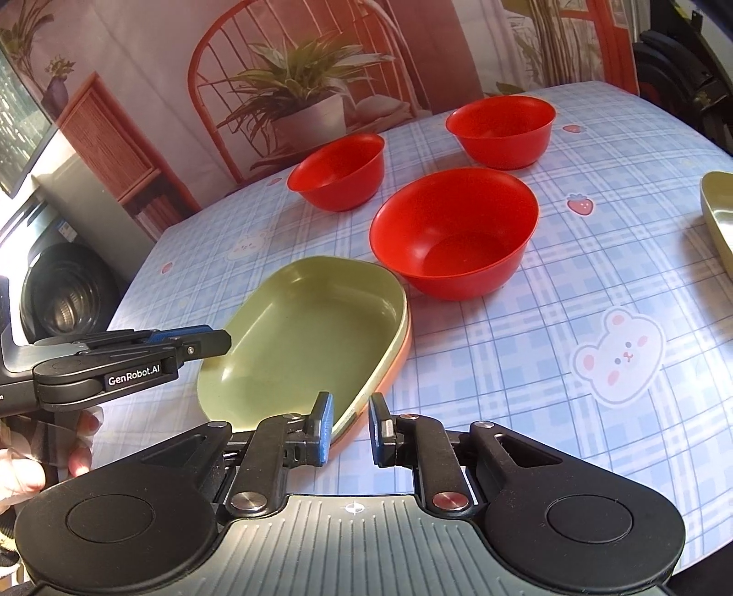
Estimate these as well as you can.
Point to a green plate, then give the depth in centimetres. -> 302,348, 22.5 centimetres
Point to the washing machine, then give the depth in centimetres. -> 68,298, 112.1 centimetres
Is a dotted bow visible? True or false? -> False.
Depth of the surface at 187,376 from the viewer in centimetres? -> 31.5
